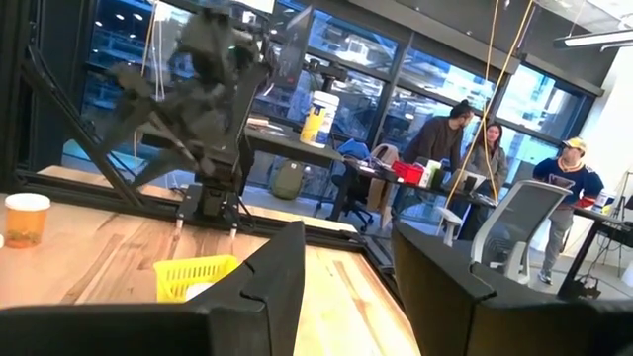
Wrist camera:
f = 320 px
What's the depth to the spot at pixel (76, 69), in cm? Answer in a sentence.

The distance between the camera and the spot at pixel (76, 69) comes out to 265.4 cm.

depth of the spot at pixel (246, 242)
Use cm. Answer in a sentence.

In camera coordinates, the spot at pixel (246, 242) has a depth of 65.5 cm.

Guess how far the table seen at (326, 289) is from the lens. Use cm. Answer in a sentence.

The table seen at (326, 289) sits 57.7 cm from the camera.

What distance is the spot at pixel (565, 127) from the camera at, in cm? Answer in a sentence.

The camera depth at the spot at pixel (565, 127) is 414.3 cm.

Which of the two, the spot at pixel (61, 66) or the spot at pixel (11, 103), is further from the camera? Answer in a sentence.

Out of the spot at pixel (61, 66) and the spot at pixel (11, 103), the one further from the camera is the spot at pixel (61, 66).

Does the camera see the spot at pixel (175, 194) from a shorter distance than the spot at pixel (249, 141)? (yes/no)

Yes

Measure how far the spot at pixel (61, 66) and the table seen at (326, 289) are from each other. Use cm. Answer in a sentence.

Taking depth into account, the spot at pixel (61, 66) and the table seen at (326, 289) are 287.6 cm apart.

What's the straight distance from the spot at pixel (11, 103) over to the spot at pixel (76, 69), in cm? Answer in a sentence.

As the crow flies, the spot at pixel (11, 103) to the spot at pixel (76, 69) is 275.8 cm.

